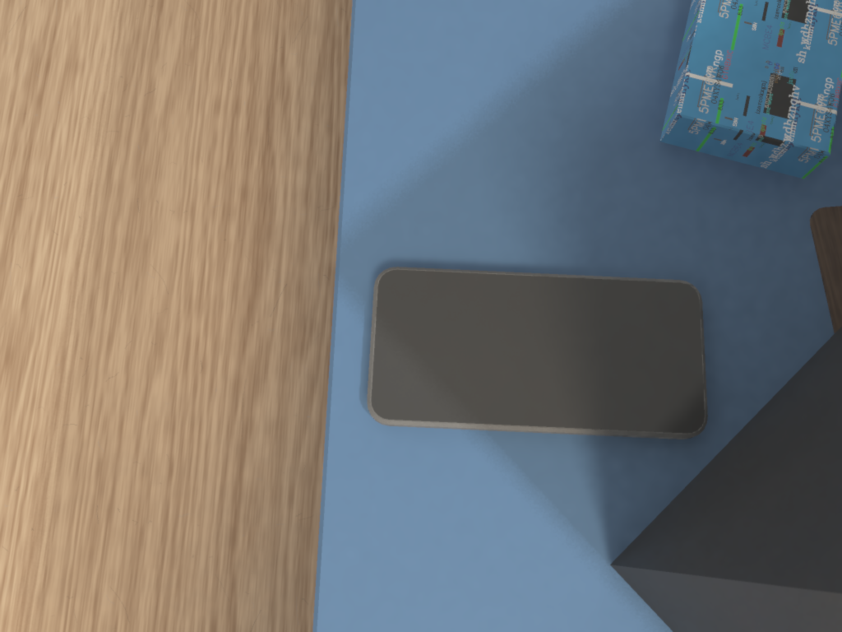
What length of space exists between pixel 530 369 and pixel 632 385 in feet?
0.153

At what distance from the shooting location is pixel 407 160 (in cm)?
41.1

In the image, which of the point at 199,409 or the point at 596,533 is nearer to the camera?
the point at 596,533

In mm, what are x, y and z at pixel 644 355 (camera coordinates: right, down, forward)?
(103, 18, 379)

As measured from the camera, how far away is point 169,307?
1050 mm

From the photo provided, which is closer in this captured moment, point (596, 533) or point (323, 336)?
point (596, 533)

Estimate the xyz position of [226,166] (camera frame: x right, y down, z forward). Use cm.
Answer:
(-26.0, -19.9, 110.2)

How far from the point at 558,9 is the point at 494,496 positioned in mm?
255

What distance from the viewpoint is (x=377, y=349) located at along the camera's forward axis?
378 millimetres

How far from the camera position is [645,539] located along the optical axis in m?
0.347

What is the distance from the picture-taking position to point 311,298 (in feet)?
3.464

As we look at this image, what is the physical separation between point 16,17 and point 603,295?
3.570 feet

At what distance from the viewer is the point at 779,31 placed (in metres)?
0.402

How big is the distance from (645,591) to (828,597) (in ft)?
0.564

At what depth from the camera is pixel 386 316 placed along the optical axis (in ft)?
1.252

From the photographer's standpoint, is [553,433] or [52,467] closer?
[553,433]

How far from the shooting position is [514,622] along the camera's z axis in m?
0.356

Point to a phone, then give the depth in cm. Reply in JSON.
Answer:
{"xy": [537, 353], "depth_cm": 37.8}
